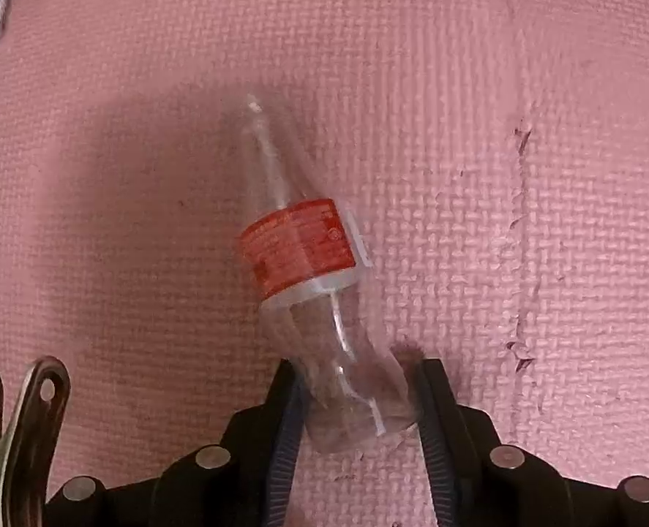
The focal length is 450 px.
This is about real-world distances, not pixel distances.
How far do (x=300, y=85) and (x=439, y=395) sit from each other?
0.106 meters

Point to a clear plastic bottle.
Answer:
(311,270)

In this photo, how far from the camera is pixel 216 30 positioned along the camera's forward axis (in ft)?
0.486

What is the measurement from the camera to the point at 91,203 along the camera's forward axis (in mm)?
152

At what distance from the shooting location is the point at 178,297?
0.475ft

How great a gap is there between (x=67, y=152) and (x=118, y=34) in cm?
5.3

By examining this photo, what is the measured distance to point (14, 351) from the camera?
156mm

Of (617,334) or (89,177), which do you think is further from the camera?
(89,177)

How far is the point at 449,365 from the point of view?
13.1 centimetres

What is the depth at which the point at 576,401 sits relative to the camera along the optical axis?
0.407 feet

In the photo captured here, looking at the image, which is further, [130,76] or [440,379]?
[130,76]

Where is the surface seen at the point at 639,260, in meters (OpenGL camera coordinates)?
(0.103, 0.001, -0.122)

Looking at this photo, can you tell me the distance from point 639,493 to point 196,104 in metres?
0.169

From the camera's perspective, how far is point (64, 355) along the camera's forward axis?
151 mm

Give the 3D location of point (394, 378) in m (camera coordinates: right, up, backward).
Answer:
(0.019, -0.032, -0.120)

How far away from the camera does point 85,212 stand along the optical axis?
0.501 ft

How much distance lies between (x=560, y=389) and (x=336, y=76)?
0.413 ft
